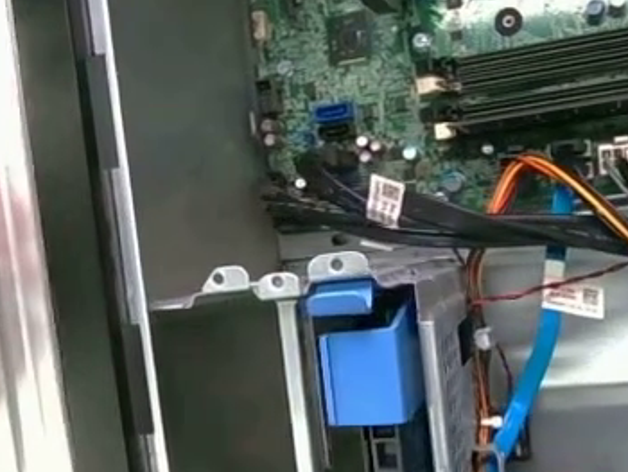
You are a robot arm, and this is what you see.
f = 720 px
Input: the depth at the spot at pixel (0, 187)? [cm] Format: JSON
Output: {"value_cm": 43.4}
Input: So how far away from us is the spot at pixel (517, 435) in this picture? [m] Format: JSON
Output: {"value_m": 0.263}
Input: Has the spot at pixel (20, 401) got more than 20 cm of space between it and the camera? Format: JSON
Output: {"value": true}
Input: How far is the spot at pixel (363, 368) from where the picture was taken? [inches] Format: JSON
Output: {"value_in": 7.6}
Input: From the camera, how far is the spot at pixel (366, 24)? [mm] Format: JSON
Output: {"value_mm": 335}
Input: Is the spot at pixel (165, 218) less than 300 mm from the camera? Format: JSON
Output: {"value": true}
